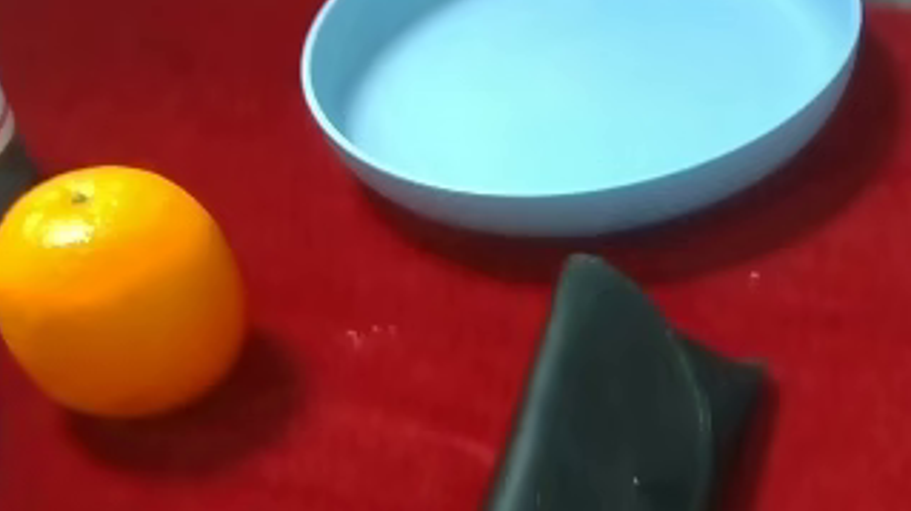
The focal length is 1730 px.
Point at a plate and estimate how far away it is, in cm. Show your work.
Position in the image: (589, 61)
Edge pixels: (303, 81), (859, 42)
Apparent size = √((859 − 303)² + (81 − 42)²) = 557 px
Actual size ≈ 20.4 cm
Depth = focal length × actual size ÷ apparent size = 1730 × 20.4 ÷ 557 = 63.4 cm
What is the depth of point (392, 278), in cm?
60.4
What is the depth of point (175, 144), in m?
0.671
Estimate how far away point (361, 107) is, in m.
0.665
